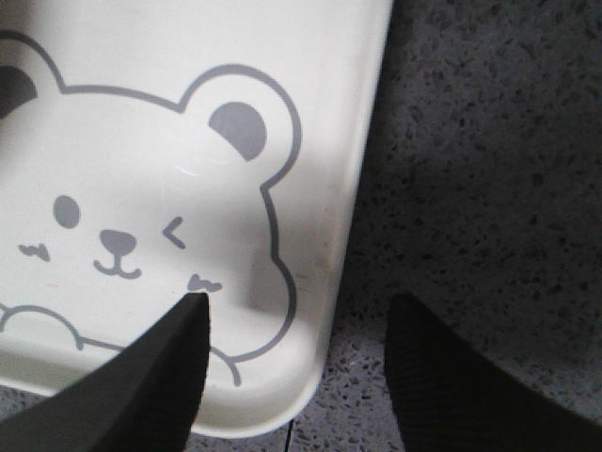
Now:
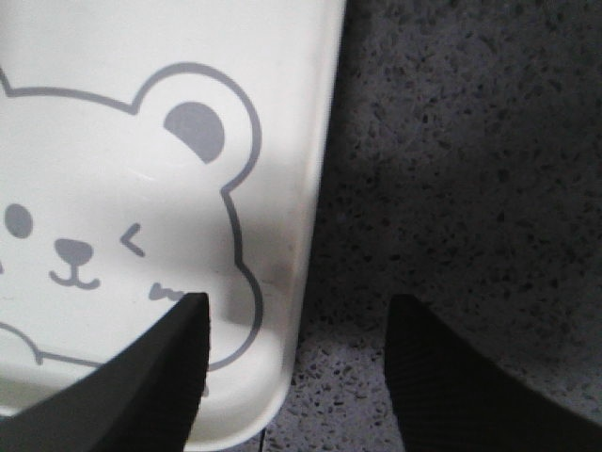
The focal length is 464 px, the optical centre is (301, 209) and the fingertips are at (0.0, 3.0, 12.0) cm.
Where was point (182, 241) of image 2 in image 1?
[220, 235]
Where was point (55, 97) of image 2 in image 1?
[106, 95]
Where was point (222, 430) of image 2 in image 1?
[251, 419]
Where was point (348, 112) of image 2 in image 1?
[386, 114]
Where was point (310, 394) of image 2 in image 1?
[339, 387]
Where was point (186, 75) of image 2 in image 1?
[232, 77]
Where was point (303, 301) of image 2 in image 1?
[337, 296]
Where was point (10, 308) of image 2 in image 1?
[55, 294]
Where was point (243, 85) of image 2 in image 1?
[286, 87]
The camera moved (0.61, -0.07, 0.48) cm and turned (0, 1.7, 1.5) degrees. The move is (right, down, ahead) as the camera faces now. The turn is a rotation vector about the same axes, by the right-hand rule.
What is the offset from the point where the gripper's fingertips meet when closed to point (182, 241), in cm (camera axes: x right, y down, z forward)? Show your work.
In image 1: (220, 235)
Lens distortion: small
With the camera's turn undone = (220, 235) rotated by (0, -1.7, -1.5) degrees = (206, 237)
Shift in x = 206 − 182 = 24 px
Pixels from centre = 206 − 301 = -95 px
Depth = (focal length × move right − pixels from centre × move ahead) ÷ shift = (464 × 0.61 − (-95) × 0.48) ÷ 24 = (283.04 − (-45.6)) ÷ 24 = 328.64 ÷ 24 = 13.7 cm
Right of the camera = (x − centre x) × depth ÷ focal length = (182 − 301) × 13.7 ÷ 464 = -3.5 cm
Down from the camera = (y − centre y) × depth ÷ focal length = (241 − 209) × 13.7 ÷ 464 = 0.9 cm
Offset = (right, down, depth) − fingertips = (-3.5, 0.9, 13.7) − (0.0, 3.0, 12.0) = (-3.5, -2.1, 1.7) cm
If I closed now, would that point be between the fingertips? no
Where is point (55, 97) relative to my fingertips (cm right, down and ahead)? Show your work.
In image 1: (106, 95)
Lens distortion: small
With the camera's turn undone = (106, 95) rotated by (0, -1.7, -1.5) degrees = (87, 99)
Shift in x = 87 − 55 = 32 px
Pixels from centre = 87 − 301 = -214 px
Depth = (focal length × move right − pixels from centre × move ahead) ÷ shift = (464 × 0.61 − (-214) × 0.48) ÷ 32 = (283.04 − (-102.72)) ÷ 32 = 385.76 ÷ 32 = 12.1 cm
Right of the camera = (x − centre x) × depth ÷ focal length = (55 − 301) × 12.1 ÷ 464 = -6.4 cm
Down from the camera = (y − centre y) × depth ÷ focal length = (97 − 209) × 12.1 ÷ 464 = -2.9 cm
Offset = (right, down, depth) − fingertips = (-6.4, -2.9, 12.1) − (0.0, 3.0, 12.0) = (-6.4, -5.9, 0.1) cm
If I closed now, would that point be between the fingertips? no
